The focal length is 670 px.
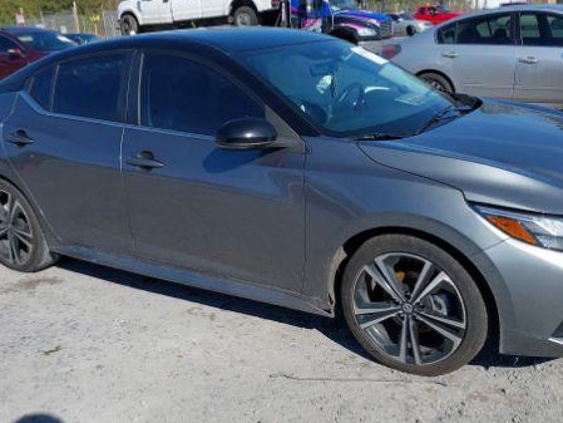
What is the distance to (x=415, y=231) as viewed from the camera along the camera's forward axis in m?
3.02

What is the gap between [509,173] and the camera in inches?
116

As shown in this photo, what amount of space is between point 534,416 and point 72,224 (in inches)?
117

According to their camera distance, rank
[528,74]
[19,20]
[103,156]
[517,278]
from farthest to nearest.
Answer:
[19,20]
[528,74]
[103,156]
[517,278]

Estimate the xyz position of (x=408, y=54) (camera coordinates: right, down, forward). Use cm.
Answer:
(175, -217, 923)

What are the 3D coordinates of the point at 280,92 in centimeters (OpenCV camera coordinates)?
(-1, -62, 351)

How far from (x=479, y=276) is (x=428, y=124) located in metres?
1.02

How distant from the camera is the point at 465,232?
286cm

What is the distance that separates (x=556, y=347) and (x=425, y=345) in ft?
2.04

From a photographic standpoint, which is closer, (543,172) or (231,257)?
(543,172)

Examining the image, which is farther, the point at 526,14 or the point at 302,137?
the point at 526,14

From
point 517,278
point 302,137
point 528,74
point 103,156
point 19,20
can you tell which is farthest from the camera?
point 19,20

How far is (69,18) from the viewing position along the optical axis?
41007mm

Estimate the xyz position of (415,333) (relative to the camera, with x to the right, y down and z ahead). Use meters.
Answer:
(0.65, 0.59, 3.18)

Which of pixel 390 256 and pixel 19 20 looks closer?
pixel 390 256

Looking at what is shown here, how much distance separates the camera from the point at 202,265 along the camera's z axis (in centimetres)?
375

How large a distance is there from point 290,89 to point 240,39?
0.62 m

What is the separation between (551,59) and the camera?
26.7 ft

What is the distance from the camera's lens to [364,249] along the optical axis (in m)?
3.17

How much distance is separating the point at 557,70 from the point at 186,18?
15.8 metres

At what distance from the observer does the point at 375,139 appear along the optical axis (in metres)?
3.30

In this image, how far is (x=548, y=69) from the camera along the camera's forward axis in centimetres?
815

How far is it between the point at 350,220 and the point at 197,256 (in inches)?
40.4
